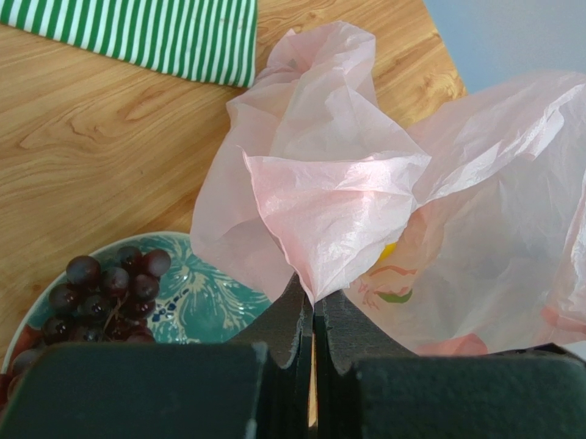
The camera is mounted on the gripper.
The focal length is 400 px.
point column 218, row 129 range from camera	0.409 meters
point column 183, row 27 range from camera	0.395 meters
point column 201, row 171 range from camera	0.393 meters
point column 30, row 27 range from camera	0.324 meters
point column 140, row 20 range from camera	0.373 meters
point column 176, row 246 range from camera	0.345 meters
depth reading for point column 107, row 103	0.354 meters
